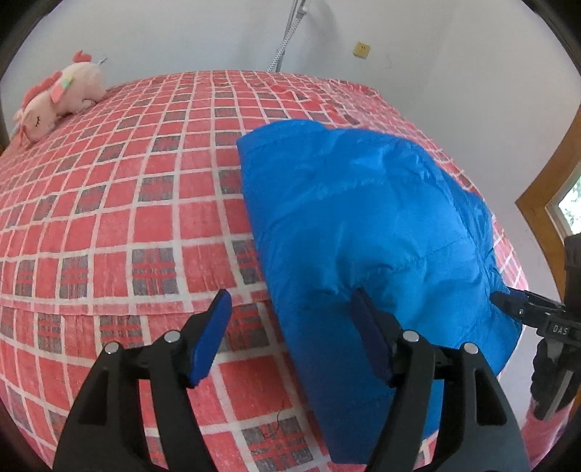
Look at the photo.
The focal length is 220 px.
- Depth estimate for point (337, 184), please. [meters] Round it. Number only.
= 0.17
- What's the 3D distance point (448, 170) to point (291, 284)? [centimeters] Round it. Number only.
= 54
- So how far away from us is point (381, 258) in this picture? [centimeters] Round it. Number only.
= 13
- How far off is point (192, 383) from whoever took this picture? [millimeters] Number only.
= 57
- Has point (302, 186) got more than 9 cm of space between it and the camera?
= yes
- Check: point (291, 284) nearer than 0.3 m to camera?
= yes
